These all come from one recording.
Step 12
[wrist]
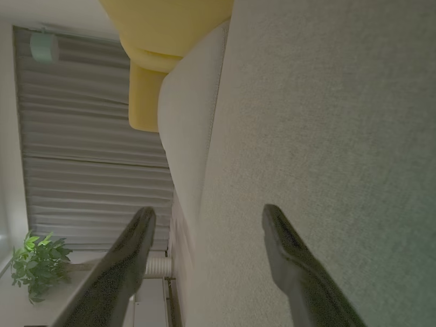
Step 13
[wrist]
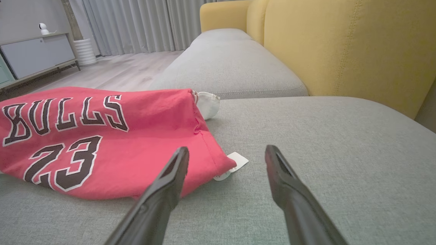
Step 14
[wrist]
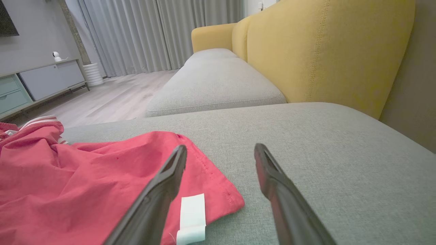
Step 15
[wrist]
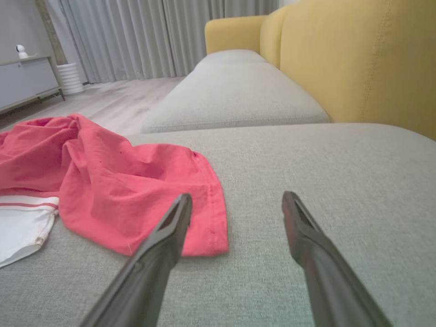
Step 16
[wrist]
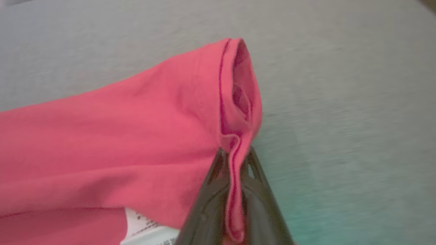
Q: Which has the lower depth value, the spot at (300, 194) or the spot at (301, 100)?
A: spot at (300, 194)
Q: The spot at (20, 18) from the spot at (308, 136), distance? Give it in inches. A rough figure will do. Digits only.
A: 13
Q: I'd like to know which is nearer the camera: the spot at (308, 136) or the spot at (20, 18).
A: spot at (308, 136)
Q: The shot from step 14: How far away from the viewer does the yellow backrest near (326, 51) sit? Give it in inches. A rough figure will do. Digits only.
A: 19
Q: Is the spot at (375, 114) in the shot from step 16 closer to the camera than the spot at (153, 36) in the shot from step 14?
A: Yes
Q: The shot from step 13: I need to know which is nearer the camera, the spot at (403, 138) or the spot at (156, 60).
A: spot at (403, 138)
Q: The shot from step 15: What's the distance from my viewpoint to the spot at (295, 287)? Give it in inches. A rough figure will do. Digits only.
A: 6
